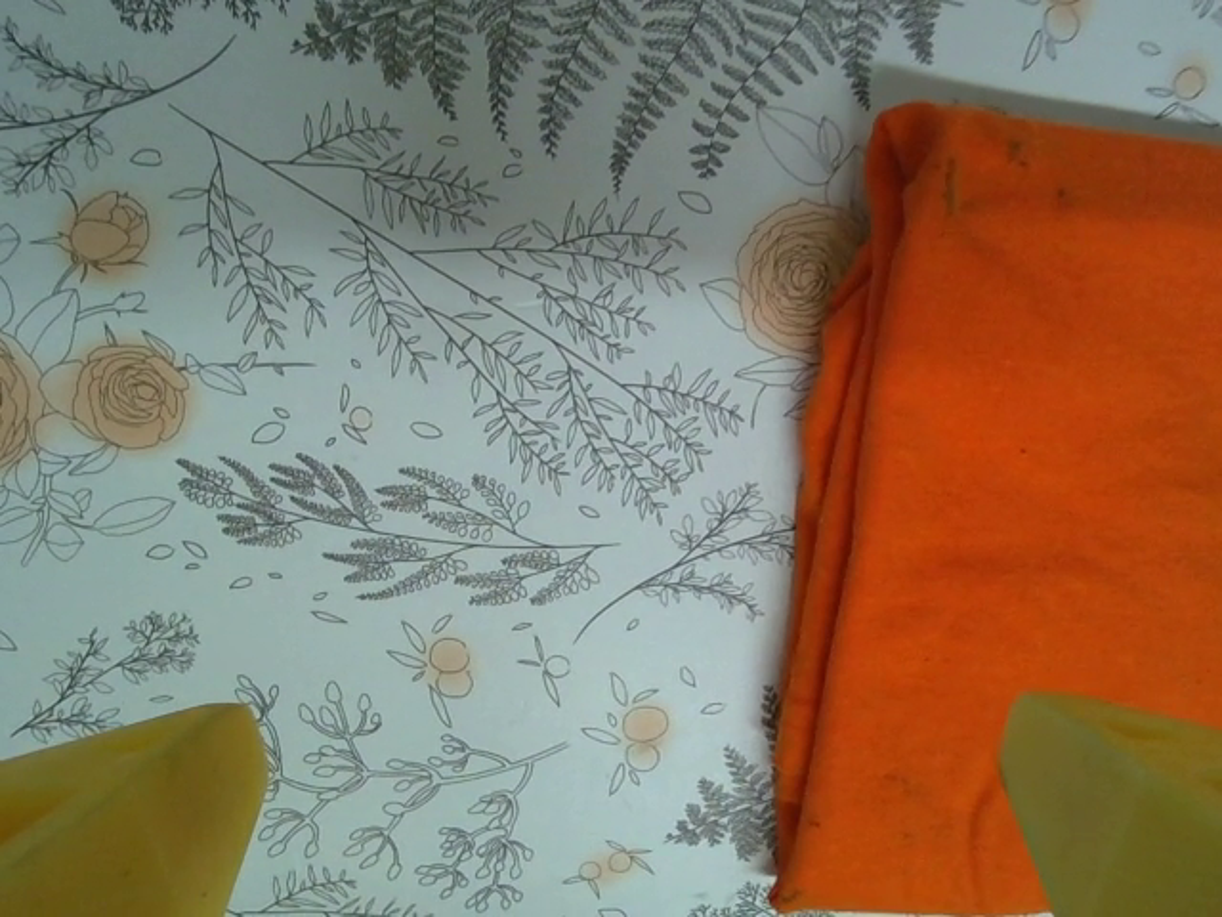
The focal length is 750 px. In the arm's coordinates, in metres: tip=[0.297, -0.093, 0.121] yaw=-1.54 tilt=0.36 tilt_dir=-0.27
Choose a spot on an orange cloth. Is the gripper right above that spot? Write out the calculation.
Orange cloth: at (1012, 497)
Where the gripper would land: (585, 545)
Gap right in the image ≈ 0.113 m
Gap up in the image ≈ 0.011 m
Image right, in the arm's axes = (cos(yaw), sin(yaw)) = (cos(-1.54), sin(-1.54)) = (0.031, -1.000)
Image up, in the arm's axes = (-sin(yaw), cos(yaw)) = (1.000, 0.031)
Move = gap right × image right + gap up × image up = 0.113 × (0.031, -1.000) + 0.011 × (1.000, 0.031) = (0.015, -0.113) m
Target = tip + move = (0.297, -0.093) + (0.015, -0.113) = (0.312, -0.206) m
Length of the move = √(0.015² + (-0.113)²) = 0.114 m
Lined up (within 0.02 m)? 0.114 ≥ 0.02, so no
